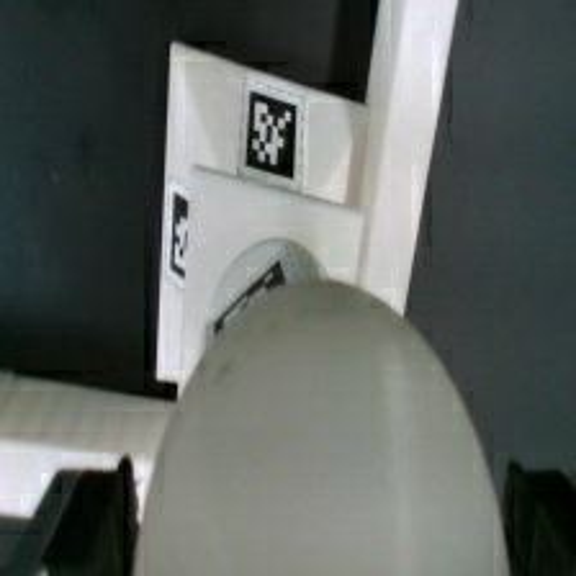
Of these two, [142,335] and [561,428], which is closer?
[142,335]

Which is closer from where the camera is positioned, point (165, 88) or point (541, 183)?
point (165, 88)

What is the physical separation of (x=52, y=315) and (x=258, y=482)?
0.544 ft

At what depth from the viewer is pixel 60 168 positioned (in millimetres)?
176

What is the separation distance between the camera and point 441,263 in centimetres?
20.9

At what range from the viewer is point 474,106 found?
0.196 m

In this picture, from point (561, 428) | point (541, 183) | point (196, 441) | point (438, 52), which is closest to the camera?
point (196, 441)

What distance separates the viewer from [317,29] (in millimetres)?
179

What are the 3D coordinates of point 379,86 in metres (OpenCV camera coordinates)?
(0.037, -0.047, 0.172)

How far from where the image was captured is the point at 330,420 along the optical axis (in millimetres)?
63

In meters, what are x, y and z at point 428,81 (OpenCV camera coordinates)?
(0.053, -0.044, 0.158)

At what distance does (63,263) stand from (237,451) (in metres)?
0.157

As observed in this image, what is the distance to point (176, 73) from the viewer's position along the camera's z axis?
0.538 ft

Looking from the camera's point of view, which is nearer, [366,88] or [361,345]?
[361,345]

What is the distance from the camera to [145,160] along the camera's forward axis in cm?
18.0

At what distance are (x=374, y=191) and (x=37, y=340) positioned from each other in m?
0.158

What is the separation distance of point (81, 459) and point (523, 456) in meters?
0.237

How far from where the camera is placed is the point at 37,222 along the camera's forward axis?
0.586 feet

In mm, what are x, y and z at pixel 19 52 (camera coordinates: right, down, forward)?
(-111, -53, 165)

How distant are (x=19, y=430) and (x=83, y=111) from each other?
80mm

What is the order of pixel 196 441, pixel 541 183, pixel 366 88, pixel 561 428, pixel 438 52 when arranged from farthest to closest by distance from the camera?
pixel 561 428, pixel 541 183, pixel 366 88, pixel 438 52, pixel 196 441

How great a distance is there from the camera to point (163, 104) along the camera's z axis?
176 millimetres
